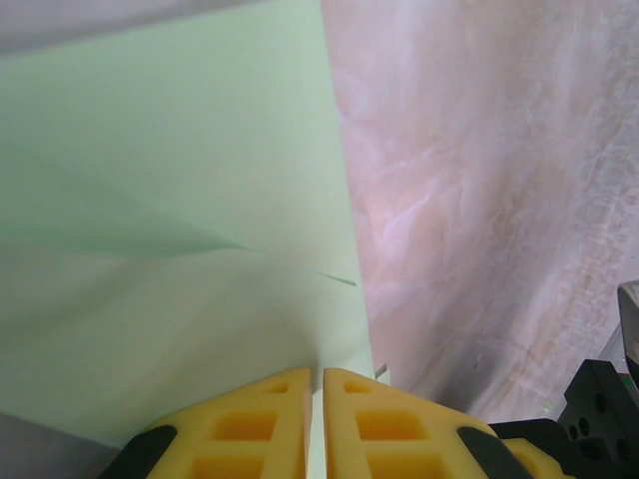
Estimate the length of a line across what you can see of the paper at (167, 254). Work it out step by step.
True size ≈ 6.2 cm
Edge pixels: (134, 28), (189, 404)
Size in the image = √((189 − 134)² + (404 − 28)²) = 380 px
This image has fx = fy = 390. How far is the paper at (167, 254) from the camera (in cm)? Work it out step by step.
Depth = focal length × true size / size in the image = 390 × 6.2 / 380 = 6.4 cm
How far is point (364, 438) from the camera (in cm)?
6.9
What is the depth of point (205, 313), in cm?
7.1
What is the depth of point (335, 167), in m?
0.082
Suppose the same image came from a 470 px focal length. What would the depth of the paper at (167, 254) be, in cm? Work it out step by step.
Depth = focal length × true size / size in the image = 470 × 6.2 / 380 = 7.7 cm
